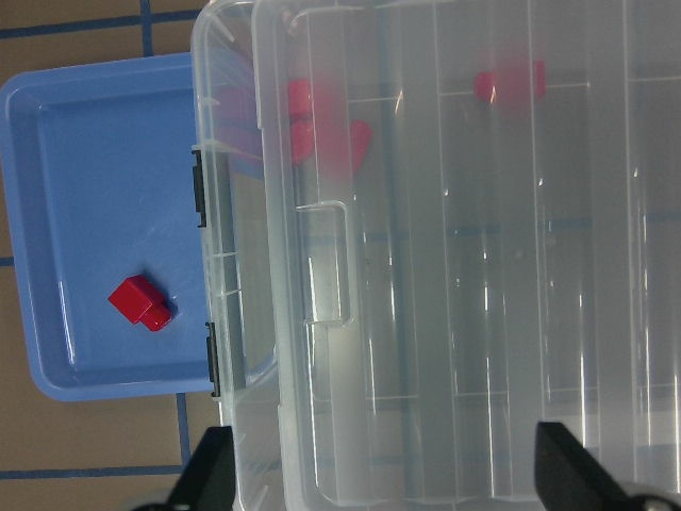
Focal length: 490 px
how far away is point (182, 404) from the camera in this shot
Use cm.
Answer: 52.5 cm
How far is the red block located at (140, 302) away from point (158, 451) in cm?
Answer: 17.1 cm
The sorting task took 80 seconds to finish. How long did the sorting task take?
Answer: The sorting task took 80 seconds.
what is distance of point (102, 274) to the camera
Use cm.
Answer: 51.7 cm
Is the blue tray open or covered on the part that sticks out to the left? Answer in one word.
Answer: Open
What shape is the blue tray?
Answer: Rectangular with rounded corners
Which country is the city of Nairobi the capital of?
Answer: Nairobi is the capital of Kenya.
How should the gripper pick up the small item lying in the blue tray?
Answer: Close the fingers gently on its opposite sides and lift it straight up.
